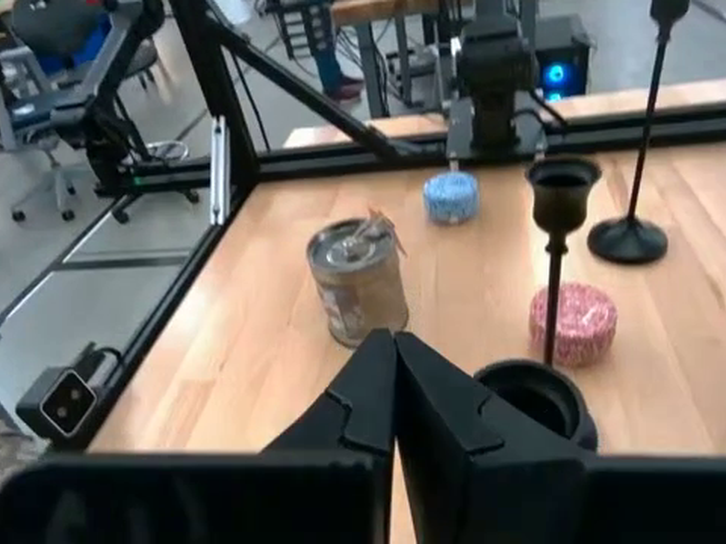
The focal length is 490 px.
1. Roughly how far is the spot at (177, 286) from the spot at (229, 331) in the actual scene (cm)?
About 11.5 centimetres.
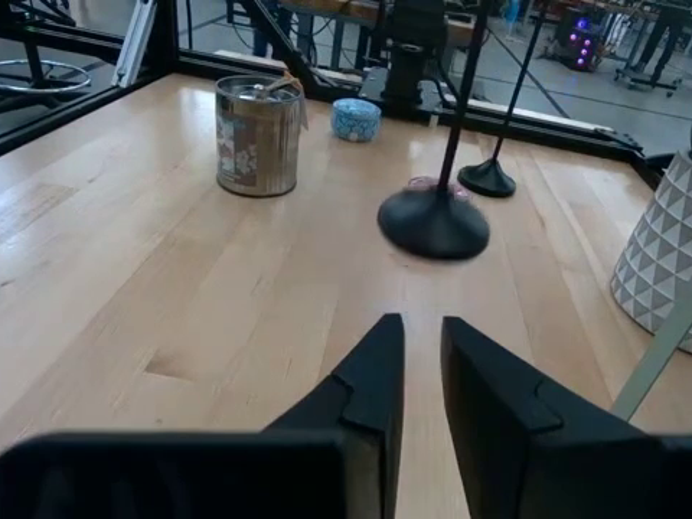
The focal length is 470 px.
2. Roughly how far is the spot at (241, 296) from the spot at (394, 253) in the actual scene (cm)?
About 13.6 centimetres.
